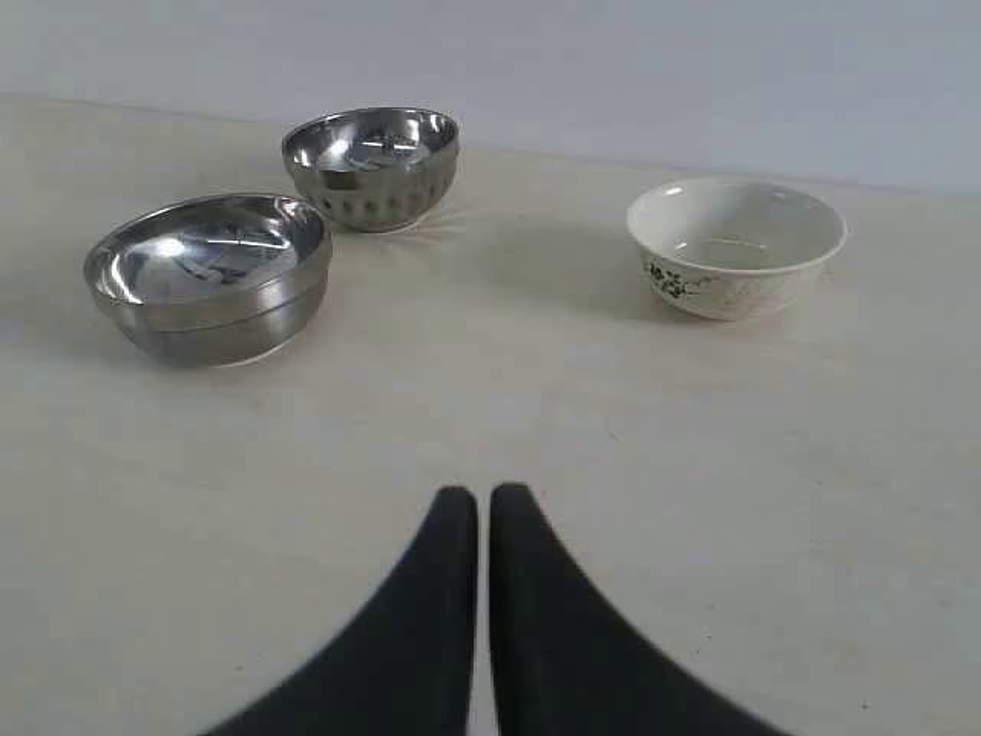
Before I do anything, I need to know how wide the plain steel bowl at pixel (207, 275) is.
A. 3.7 cm
B. 6.9 cm
C. 2.0 cm
D. 13.1 cm
D
What's the depth to the white bowl at pixel (736, 246)?
A. 51.4 cm
B. 24.1 cm
A
How far would I have to move to get from the plain steel bowl at pixel (207, 275) to the white bowl at pixel (736, 246) in a straight line?
A. 51.0 cm
B. 23.7 cm
C. 74.9 cm
D. 34.8 cm
D
